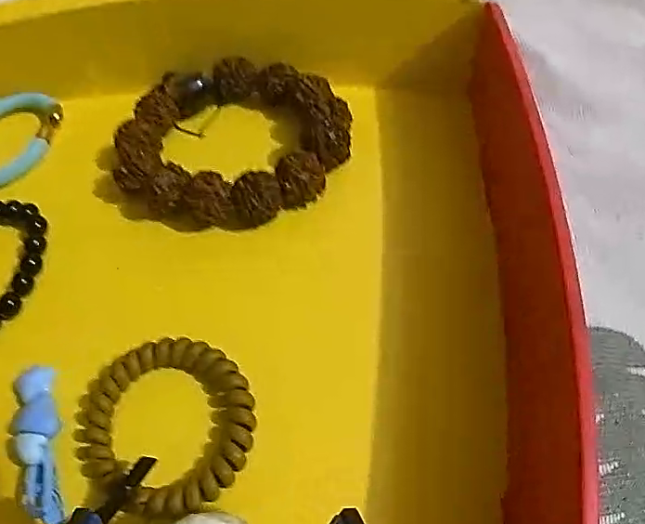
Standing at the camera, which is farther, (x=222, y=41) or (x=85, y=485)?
(x=222, y=41)

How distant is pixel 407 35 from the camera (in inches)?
9.40

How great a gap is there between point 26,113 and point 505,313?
0.245 m

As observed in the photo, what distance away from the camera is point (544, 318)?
153 mm

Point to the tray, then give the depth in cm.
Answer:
[537,305], 15.9 cm

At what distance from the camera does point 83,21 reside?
0.235 meters

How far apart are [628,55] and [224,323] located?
27.1 cm

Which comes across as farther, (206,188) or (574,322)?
(206,188)

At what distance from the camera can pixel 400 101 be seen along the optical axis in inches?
10.03

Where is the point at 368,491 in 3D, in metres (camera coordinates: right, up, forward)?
(0.015, -0.066, 0.159)

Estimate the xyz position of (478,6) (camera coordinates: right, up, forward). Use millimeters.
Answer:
(69, 110, 222)

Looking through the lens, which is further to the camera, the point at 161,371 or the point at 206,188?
the point at 206,188

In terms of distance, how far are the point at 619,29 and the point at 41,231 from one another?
0.330 metres

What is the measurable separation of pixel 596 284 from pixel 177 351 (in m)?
0.157

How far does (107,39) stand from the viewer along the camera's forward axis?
242 mm

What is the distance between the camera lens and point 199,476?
0.507 feet

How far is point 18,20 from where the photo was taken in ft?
0.755

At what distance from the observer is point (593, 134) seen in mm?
249
